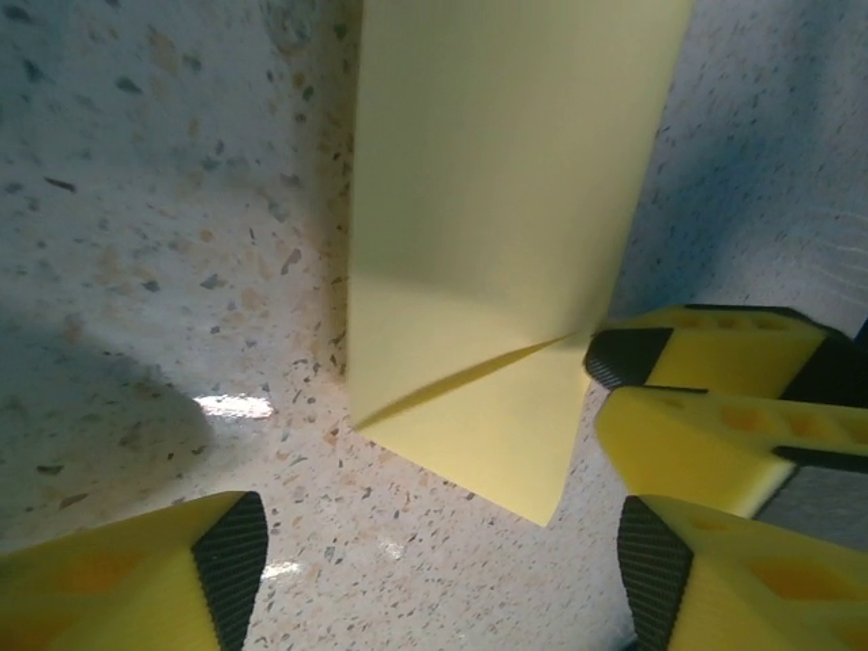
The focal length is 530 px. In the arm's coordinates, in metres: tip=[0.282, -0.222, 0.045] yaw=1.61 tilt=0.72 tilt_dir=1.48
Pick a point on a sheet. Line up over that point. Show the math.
Sheet: at (502, 202)
Where the gripper would land: (338, 419)
Error right in the picture ≈ 0.044 m
Error up in the picture ≈ 0.039 m
Picture right, in the arm's axes = (cos(yaw), sin(yaw)) = (cos(1.61), sin(1.61)) = (-0.039, 0.999)
Picture up, in the arm's axes = (-sin(yaw), cos(yaw)) = (-0.999, -0.039)
Move = error right · picture right + error up · picture up = 0.044 · (-0.039, 0.999) + 0.039 · (-0.999, -0.039) = (-0.041, 0.042) m
Goal = tip + move = (0.282, -0.222) + (-0.041, 0.042) = (0.241, -0.180) m
Distance to move = √((-0.041)² + 0.042²) = 0.059 m
Lined up to begin with (within 0.02 m)? 0.059 ≥ 0.02, so no
